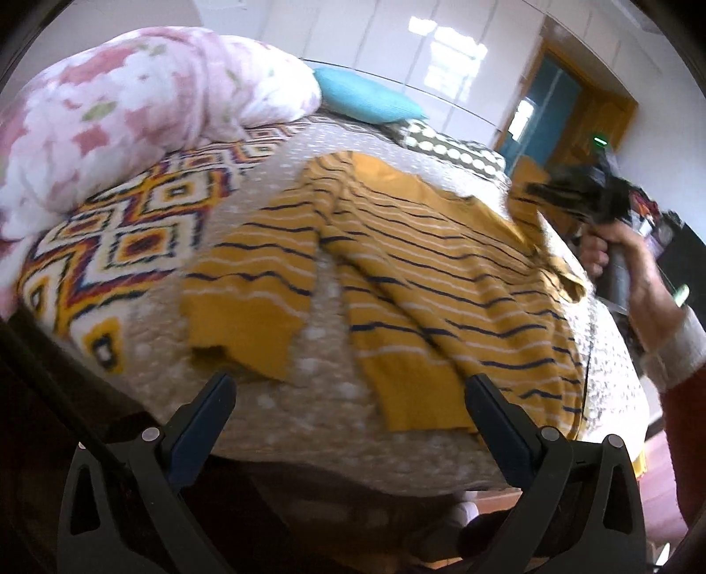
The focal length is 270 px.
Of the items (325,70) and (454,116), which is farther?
(454,116)

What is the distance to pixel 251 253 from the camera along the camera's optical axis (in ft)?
0.69

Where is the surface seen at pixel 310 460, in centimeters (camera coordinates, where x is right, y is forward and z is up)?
(-2.6, 14.9, -10.5)

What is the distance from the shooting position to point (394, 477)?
6.18 inches

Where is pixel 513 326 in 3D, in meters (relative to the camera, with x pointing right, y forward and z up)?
(0.170, 0.248, -0.032)

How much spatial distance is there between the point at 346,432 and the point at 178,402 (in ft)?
0.36

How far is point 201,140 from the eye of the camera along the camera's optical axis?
0.42 m

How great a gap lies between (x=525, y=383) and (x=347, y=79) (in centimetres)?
88.7

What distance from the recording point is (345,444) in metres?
0.16

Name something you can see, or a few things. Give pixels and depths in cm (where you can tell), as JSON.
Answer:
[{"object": "pink floral quilt", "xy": [110, 115]}, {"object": "patterned blanket", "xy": [132, 229], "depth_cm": 22.3}, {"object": "dotted pillow", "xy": [454, 148], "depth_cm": 76.1}, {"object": "wooden door", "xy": [586, 123]}, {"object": "teal pillow", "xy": [366, 99], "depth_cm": 69.7}]

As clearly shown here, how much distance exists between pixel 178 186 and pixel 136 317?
0.24 metres

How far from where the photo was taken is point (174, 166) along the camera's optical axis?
342 millimetres

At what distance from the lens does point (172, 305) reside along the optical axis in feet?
0.55

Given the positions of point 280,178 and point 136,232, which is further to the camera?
point 280,178

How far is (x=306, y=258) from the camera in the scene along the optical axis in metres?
0.23

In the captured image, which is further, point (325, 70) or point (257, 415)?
point (325, 70)

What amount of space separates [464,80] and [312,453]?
247.6 cm

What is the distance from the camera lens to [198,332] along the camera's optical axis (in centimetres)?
13.9
